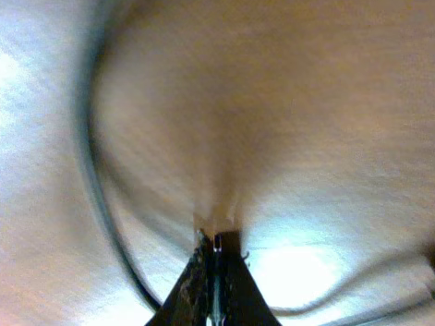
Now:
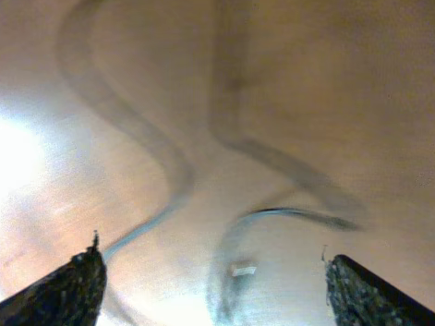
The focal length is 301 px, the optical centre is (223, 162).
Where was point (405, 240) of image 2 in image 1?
[356, 64]
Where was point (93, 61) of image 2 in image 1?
out of view
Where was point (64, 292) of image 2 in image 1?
on the gripper
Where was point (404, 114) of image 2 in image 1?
out of view
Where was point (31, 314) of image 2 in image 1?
on the gripper
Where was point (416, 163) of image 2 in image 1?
out of view
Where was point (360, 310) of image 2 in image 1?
on the gripper
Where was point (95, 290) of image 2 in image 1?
on the gripper
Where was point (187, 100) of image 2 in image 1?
out of view
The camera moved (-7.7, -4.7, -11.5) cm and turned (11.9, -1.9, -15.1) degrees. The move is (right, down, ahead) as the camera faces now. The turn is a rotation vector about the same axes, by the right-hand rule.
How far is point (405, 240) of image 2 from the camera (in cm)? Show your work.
In image 1: (356, 64)
Lens distortion: small
With the camera's turn undone = (356, 64) rotated by (-11.9, 1.9, 15.1) degrees = (376, 166)
Parallax in y = 166 - 240 = -74 px
Pixels from centre = 166 - 162 = 4 px
Depth = (focal length · move down - pixels from centre · move ahead) / parallax = (301 · (-4.7) - 4 · (-11.5)) / (-74) = (-1414.7 - (-46)) / (-74) = -1368.7 / (-74) = 18.5 cm
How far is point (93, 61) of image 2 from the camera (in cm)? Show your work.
In image 1: out of view, so can't triangulate
Estimated depth ≈ 19.6 cm
